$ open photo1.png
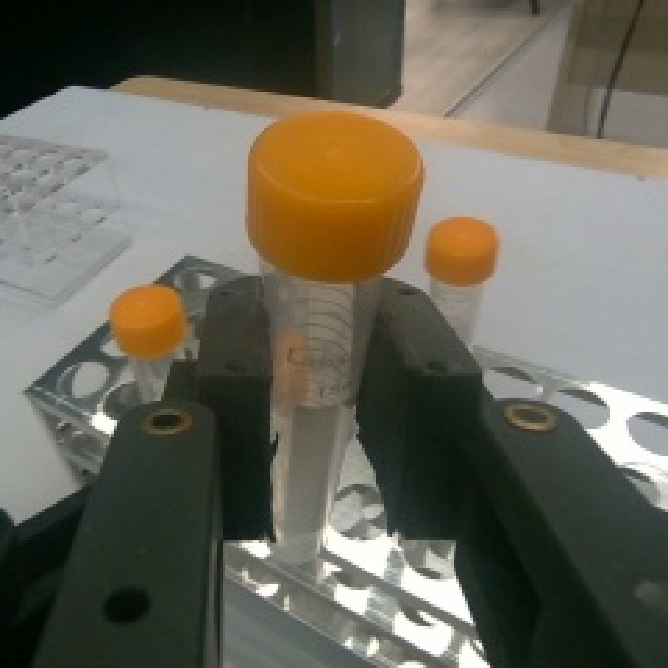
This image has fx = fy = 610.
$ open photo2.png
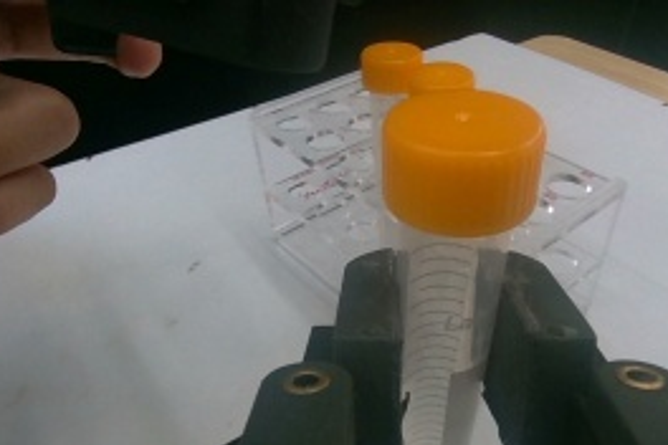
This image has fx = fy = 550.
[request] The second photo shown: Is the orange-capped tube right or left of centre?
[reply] Right.
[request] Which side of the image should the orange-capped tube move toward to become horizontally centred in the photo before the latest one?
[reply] Right.
